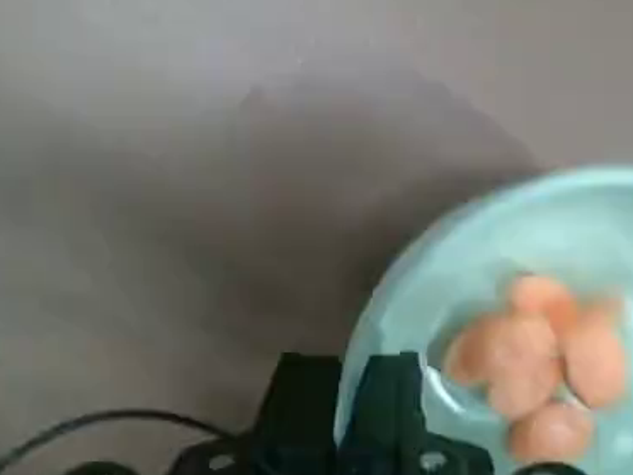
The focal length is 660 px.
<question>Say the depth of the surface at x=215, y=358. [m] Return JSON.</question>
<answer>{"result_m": 0.199}</answer>
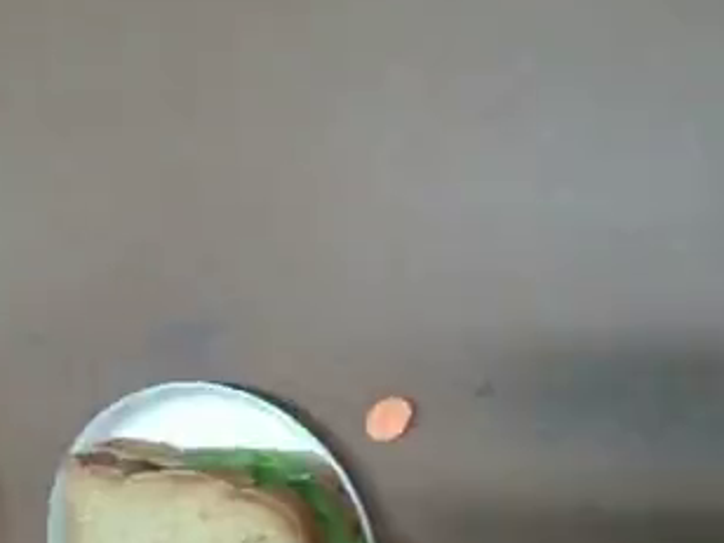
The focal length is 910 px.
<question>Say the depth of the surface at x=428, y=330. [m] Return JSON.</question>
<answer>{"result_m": 0.424}</answer>
